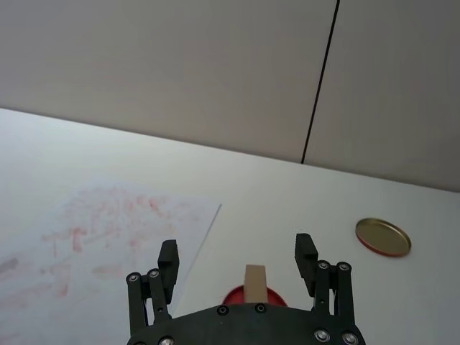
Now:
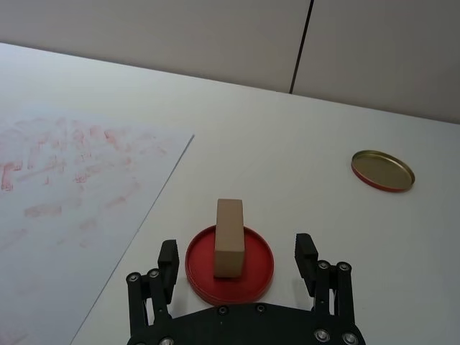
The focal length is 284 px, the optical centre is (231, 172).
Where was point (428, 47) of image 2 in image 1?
[419, 127]
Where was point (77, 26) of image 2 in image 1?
[124, 107]
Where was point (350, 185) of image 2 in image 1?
[355, 250]
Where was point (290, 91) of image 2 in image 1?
[302, 161]
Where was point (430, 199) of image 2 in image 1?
[427, 264]
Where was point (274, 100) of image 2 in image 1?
[288, 171]
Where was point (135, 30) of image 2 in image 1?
[171, 110]
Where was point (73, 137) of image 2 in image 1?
[124, 205]
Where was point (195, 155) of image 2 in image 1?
[223, 222]
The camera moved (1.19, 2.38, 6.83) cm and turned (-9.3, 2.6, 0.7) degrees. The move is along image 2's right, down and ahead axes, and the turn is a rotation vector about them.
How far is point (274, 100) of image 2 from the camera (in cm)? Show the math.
Match in image 1: (288, 171)
Lens distortion: small
Without the rotation = (288, 171) rotated by (9.3, -2.6, -0.7) degrees = (275, 124)
Disparity in y = 124 - 100 = 24 px
Pixels from centre = 124 - 172 = -48 px
Depth = (focal length · move down - pixels from centre · move ahead) / disparity = (284 · 2.38 - (-48) · 6.83) / 24 = (675.92 - (-327.84)) / 24 = 1003.76 / 24 = 41.8 cm
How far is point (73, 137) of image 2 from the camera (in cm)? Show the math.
Match in image 1: (124, 205)
Lens distortion: small
Without the rotation = (124, 205) rotated by (9.3, -2.6, -0.7) degrees = (110, 160)
Disparity in x = 110 - 73 = 37 px
Pixels from centre = 110 - 231 = -121 px
Depth = (focal length · move right - pixels from centre · move ahead) / disparity = (284 · 1.19 - (-121) · 6.83) / 37 = (337.96 - (-826.43)) / 37 = 1164.39 / 37 = 31.5 cm
